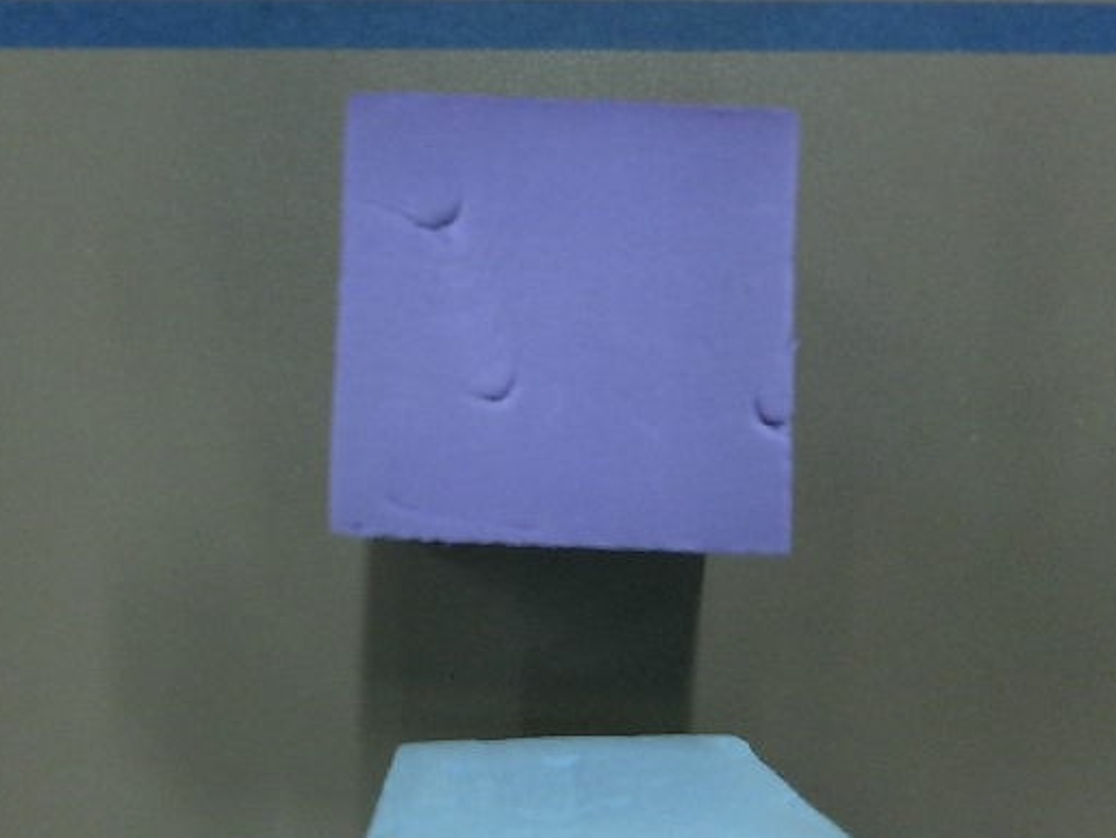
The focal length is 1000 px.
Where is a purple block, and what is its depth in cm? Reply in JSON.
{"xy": [565, 341], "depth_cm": 13.1}
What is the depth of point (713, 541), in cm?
13.0
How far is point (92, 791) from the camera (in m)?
0.191
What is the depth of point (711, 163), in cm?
13.2
